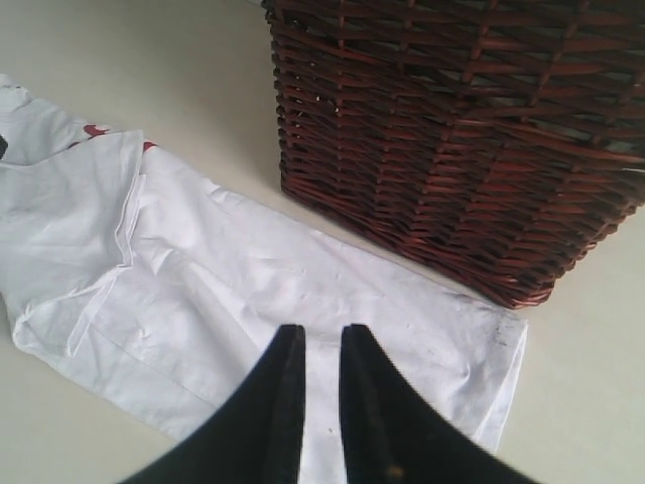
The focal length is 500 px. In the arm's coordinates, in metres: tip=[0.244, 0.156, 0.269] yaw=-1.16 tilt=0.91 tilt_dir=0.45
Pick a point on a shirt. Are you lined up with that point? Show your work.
Shirt: pixel (202, 262)
Spot straight below the gripper: (329, 476)
Error right in the image ~ -0.121 m
Error up in the image ~ 0.178 m
Image right, in the arm's axes = (cos(yaw), sin(yaw)) = (cos(-1.16), sin(-1.16)) = (0.399, -0.917)
Image up, in the arm's axes = (-sin(yaw), cos(yaw)) = (0.917, 0.399)
Move = error right * image right + error up * image up = -0.121 * (0.399, -0.917) + 0.178 * (0.917, 0.399) = (0.115, 0.182) m
Target = tip + move = (0.244, 0.156) + (0.115, 0.182) = (0.359, 0.338) m
Distance to move = sqrt(0.115**2 + 0.182**2) = 0.215 m
Lined up (within 0.02 m)? 0.215 >= 0.02, so no
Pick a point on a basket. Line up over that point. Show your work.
Basket: pixel (464, 131)
Spot straight below the gripper: (329, 476)
Error right in the image ~ 0.086 m
Error up in the image ~ 0.184 m
Image right, in the arm's axes = (cos(yaw), sin(yaw)) = (cos(-1.16), sin(-1.16)) = (0.399, -0.917)
Image up, in the arm's axes = (-sin(yaw), cos(yaw)) = (0.917, 0.399)
Move = error right * image right + error up * image up = 0.086 * (0.399, -0.917) + 0.184 * (0.917, 0.399) = (0.203, -0.005) m
Target = tip + move = (0.244, 0.156) + (0.203, -0.005) = (0.447, 0.151) m
Distance to move = sqrt(0.203**2 + (-0.005)**2) = 0.203 m
Lined up before moving (within 0.02 m)? 0.203 >= 0.02, so no
